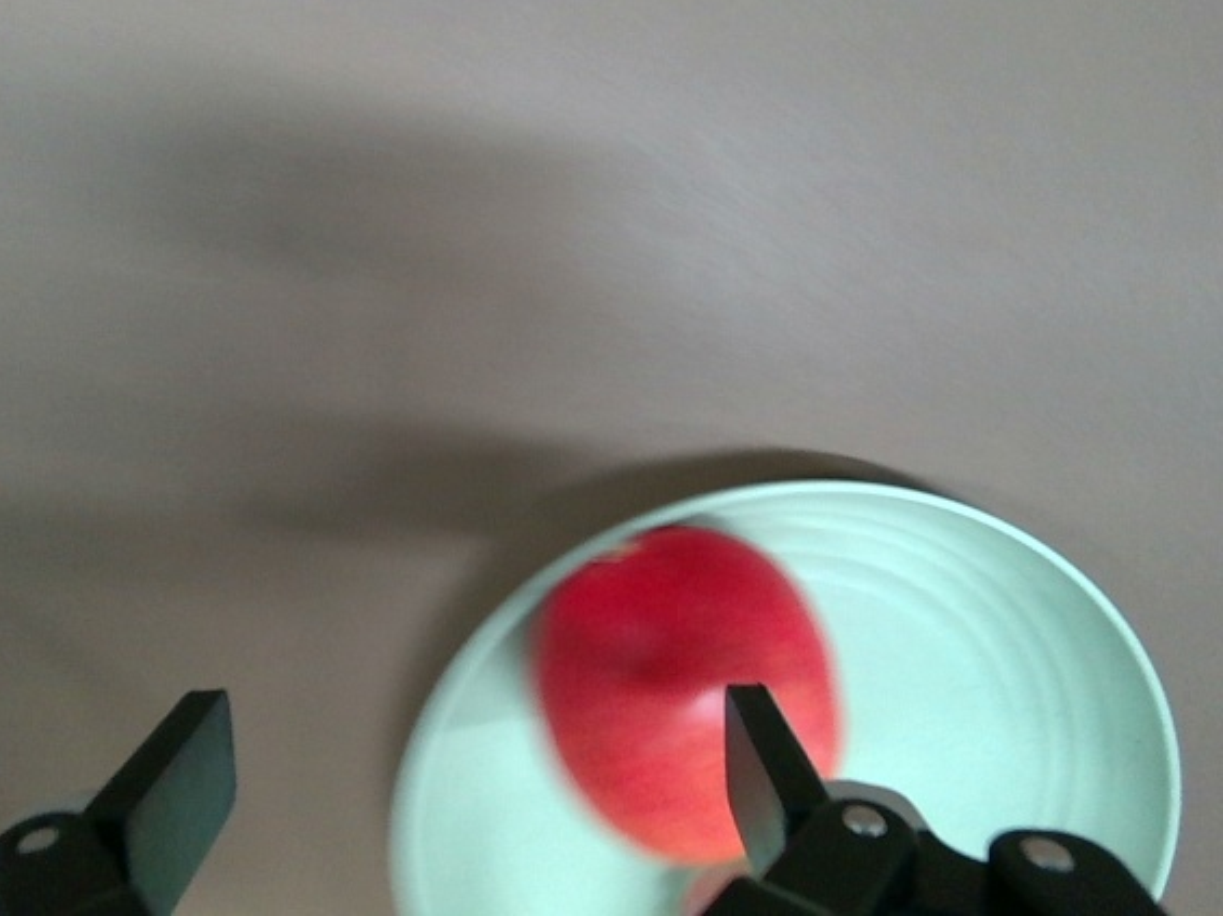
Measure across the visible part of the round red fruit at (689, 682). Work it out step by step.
True size ≈ 7.1 cm
Opposite edges: (579, 785), (793, 586)
Size in pixels = √((793 - 579)² + (785 - 586)²) = 292 px
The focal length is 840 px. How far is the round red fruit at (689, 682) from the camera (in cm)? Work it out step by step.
Distance from the camera = focal length × true size / size in pixels = 840 × 7.1 / 292 = 20.4 cm
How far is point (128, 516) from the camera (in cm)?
24.2
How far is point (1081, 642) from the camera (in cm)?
23.8
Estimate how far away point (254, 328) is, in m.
0.23
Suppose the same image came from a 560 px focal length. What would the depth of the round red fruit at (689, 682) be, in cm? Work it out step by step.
Distance from the camera = focal length × true size / size in pixels = 560 × 7.1 / 292 = 13.6 cm
